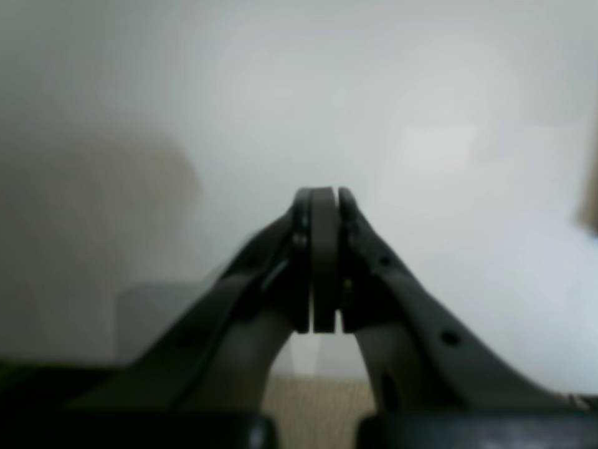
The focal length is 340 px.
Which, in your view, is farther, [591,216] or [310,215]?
[591,216]

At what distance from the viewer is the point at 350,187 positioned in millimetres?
182

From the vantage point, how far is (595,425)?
3.7 cm

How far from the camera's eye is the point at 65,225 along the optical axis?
0.20 meters

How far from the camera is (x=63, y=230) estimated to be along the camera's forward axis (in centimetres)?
20.4

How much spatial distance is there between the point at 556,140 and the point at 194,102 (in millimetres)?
193

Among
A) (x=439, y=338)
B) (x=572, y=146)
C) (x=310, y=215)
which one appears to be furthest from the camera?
(x=572, y=146)

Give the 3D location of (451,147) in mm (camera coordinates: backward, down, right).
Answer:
(-174, -41, 81)

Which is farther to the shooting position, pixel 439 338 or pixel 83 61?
pixel 83 61

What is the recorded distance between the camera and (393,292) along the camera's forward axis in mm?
72

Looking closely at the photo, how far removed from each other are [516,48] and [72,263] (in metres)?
0.27

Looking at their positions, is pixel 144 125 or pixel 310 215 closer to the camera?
pixel 310 215

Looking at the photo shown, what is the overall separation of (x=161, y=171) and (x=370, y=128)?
117 mm

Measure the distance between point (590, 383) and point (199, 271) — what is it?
22.9cm

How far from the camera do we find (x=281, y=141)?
0.18m

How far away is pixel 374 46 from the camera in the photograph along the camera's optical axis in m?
0.17

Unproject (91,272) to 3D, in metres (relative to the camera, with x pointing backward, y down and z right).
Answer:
(-0.204, 0.028, -0.120)

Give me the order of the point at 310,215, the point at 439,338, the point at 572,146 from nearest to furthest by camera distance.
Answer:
the point at 439,338
the point at 310,215
the point at 572,146

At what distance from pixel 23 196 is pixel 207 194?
0.11m

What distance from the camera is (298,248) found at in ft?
0.31

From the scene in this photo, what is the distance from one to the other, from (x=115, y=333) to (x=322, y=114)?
6.84 inches

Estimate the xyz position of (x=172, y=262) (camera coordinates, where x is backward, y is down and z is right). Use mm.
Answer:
(-198, 22, -71)

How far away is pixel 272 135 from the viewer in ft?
0.61
